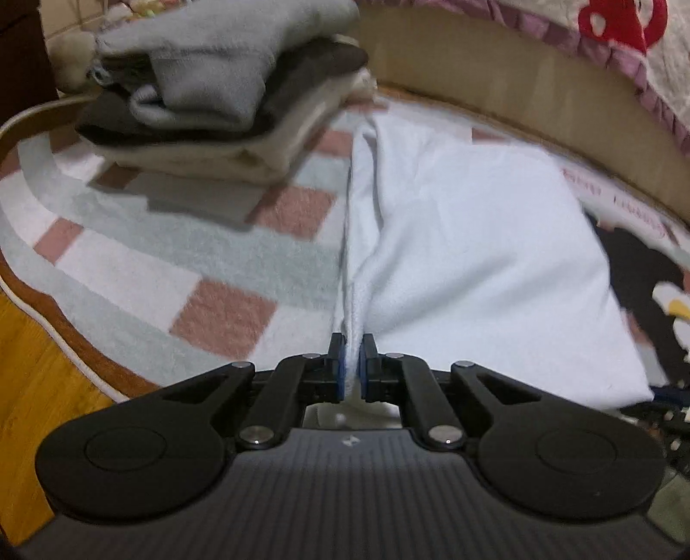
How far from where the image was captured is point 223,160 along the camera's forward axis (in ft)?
0.927

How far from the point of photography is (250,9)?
20.0 centimetres

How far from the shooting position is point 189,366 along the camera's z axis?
0.632ft

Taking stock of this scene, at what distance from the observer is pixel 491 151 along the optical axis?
28.4 cm

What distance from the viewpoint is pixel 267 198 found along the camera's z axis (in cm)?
29.9

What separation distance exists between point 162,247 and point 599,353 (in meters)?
0.349

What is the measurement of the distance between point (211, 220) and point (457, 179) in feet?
0.705

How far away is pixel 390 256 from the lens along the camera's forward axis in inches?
6.76

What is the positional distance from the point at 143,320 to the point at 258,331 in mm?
94

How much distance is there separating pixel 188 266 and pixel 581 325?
0.297 m

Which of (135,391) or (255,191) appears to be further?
(255,191)

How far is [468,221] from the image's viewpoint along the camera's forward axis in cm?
20.6

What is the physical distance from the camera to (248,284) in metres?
0.239

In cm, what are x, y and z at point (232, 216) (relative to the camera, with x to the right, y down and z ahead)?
(-10.6, -4.9, 28.1)

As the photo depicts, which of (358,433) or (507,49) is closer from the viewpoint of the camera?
(358,433)

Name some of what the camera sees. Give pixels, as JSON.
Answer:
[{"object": "frilled cream-and-red blanket", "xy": [625, 34]}]

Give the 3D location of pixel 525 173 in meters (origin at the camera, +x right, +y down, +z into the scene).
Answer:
(0.168, -0.093, 0.266)
